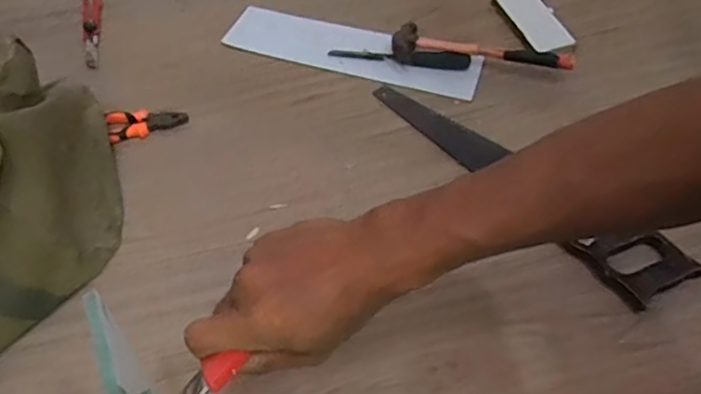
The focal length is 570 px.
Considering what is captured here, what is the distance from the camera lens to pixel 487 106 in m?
0.839

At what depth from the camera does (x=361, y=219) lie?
0.360m

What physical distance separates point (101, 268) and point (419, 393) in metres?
0.413

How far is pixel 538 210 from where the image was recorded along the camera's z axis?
32.7 centimetres

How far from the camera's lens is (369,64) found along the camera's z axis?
88.1 centimetres

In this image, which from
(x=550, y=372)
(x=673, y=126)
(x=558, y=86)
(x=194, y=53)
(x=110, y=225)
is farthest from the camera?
(x=194, y=53)

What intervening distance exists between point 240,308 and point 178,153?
0.534 m

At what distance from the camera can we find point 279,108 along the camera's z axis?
836mm

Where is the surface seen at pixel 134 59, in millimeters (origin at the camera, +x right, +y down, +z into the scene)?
(-364, -231, 944)

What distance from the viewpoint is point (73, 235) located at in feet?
2.241

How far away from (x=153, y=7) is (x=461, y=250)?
2.907 feet

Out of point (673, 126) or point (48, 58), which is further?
point (48, 58)

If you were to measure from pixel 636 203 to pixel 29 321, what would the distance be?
0.623 meters

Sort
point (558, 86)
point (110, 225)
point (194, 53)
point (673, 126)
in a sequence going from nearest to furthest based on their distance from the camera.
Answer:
point (673, 126)
point (110, 225)
point (558, 86)
point (194, 53)

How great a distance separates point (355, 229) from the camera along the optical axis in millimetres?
357

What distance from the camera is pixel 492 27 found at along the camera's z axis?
0.944 meters

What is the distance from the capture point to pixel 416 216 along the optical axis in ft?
1.130

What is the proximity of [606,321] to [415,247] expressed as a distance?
16.00 inches

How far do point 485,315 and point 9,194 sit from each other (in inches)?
21.52

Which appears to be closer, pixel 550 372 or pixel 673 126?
pixel 673 126

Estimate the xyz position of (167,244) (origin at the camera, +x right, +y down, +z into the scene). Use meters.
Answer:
(-0.238, 0.062, 0.742)

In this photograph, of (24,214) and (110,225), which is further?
(110,225)

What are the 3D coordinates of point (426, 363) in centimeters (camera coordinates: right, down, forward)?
(8.1, 17.9, 62.6)
